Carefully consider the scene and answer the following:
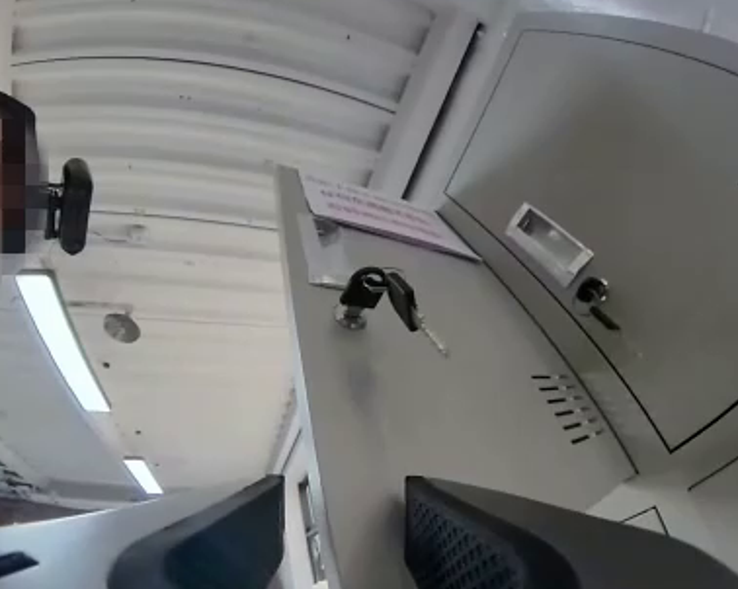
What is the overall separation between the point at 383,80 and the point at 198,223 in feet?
3.621

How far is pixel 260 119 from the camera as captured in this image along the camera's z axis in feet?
3.830

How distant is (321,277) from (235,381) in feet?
7.618

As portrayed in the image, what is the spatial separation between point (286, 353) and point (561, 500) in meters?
2.146

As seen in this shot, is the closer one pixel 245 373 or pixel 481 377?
pixel 481 377

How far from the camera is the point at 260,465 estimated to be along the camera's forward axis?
323.3 cm

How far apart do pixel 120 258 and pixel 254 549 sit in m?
1.792

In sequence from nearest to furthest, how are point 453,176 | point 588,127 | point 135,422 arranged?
point 588,127, point 453,176, point 135,422

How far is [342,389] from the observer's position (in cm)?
11.8

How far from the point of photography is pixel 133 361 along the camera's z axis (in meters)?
1.702

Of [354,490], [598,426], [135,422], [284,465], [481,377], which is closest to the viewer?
[354,490]

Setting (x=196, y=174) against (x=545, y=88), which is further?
(x=196, y=174)

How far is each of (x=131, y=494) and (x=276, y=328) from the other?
336.3 cm

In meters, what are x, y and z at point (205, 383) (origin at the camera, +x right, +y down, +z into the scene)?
(-1.278, 0.678, 2.042)

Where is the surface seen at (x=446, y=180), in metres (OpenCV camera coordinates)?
(0.120, -0.178, 0.446)

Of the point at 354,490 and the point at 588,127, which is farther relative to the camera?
the point at 588,127

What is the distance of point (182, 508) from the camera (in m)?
0.059

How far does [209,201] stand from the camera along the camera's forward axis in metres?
1.307

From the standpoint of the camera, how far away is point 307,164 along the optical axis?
135.9cm

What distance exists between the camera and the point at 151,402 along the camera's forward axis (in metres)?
2.003

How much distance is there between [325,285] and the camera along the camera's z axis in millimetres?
155

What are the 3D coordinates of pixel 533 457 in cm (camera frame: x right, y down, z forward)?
(8.5, 8.0, 12.5)

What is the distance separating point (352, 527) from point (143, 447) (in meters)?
3.641
